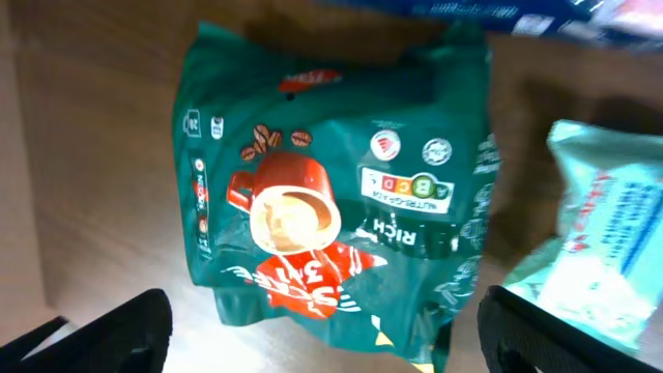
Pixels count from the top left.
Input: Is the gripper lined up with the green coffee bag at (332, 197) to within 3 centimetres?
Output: yes
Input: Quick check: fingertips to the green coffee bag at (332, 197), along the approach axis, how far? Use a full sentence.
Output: Along where the gripper points, the separation between its tips and the green coffee bag at (332, 197) is 9.2 centimetres.
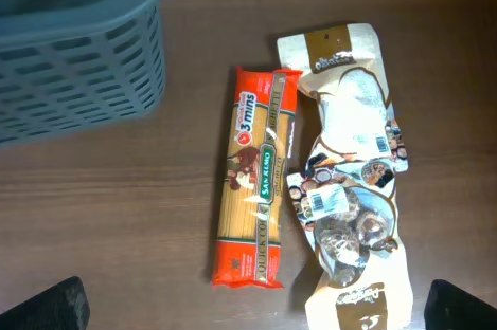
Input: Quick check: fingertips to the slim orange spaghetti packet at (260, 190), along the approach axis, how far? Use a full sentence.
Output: Along where the gripper points, the separation between its tips and the slim orange spaghetti packet at (260, 190) is 32.1 centimetres.
